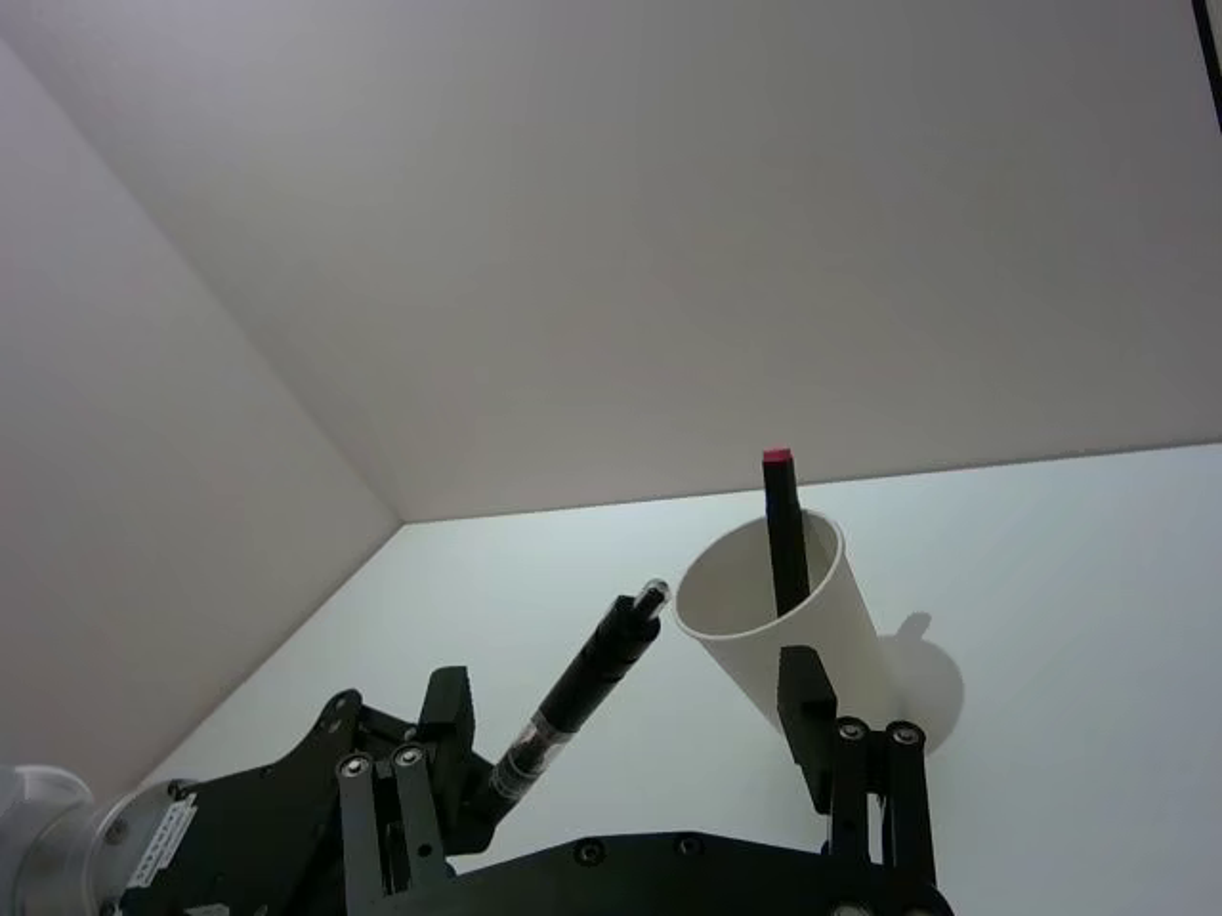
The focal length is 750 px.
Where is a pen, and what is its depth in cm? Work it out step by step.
Pixel: (579, 691)
Endpoints: (555, 685), (592, 711)
Size in pixels = sqrt((592 - 555)^2 + (711 - 685)^2) = 45 px
True size: about 1.1 cm
Depth = focal length * true size / size in pixels = 750 * 1.1 / 45 = 18.3 cm
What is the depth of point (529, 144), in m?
0.54
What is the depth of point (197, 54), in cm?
65.3
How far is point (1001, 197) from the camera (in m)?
0.40
